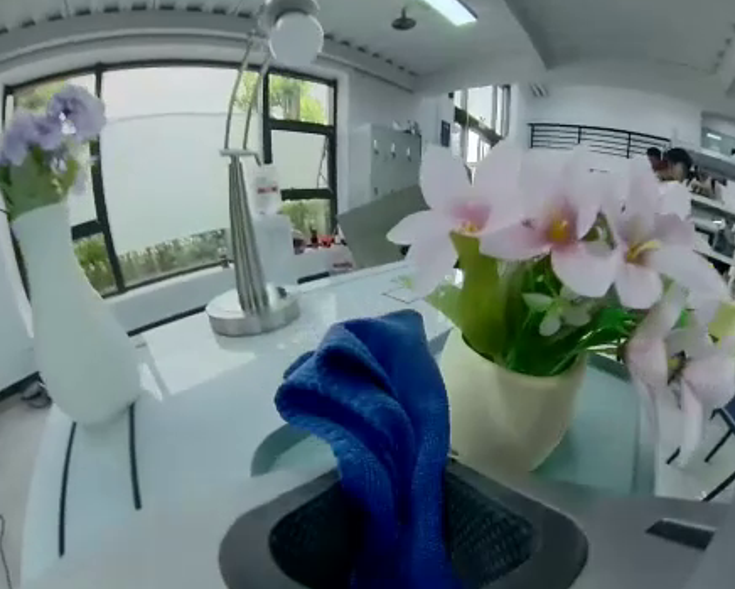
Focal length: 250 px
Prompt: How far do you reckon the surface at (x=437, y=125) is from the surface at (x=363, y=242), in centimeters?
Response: 299.7 cm

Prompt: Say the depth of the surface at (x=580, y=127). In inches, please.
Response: 209.5 in

